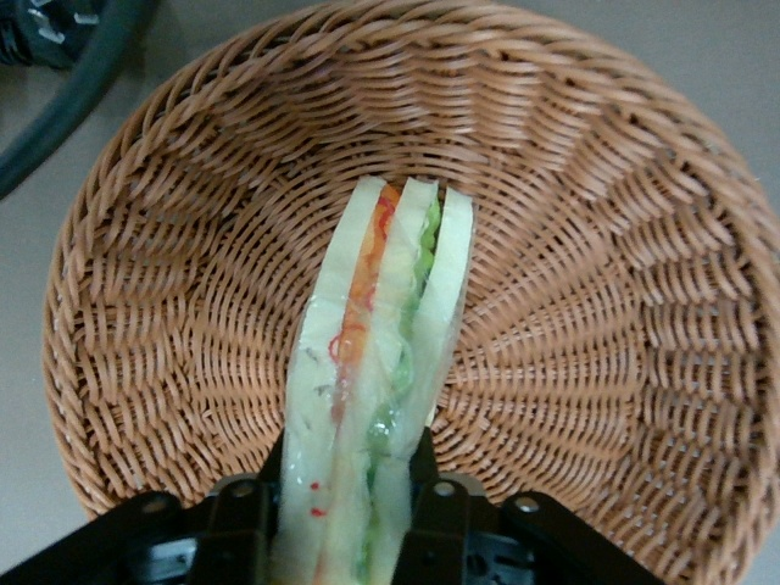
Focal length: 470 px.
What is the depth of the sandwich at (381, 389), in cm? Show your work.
True size ≈ 4.7 cm
Edges: (289, 367), (435, 403)
Size in pixels = √((435 − 289)² + (403 − 367)²) = 150 px
Distance from the camera = focal length × true size / size in pixels = 470 × 4.7 / 150 = 14.7 cm
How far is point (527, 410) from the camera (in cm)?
21.7
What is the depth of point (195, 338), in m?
0.229
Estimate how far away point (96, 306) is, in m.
0.195
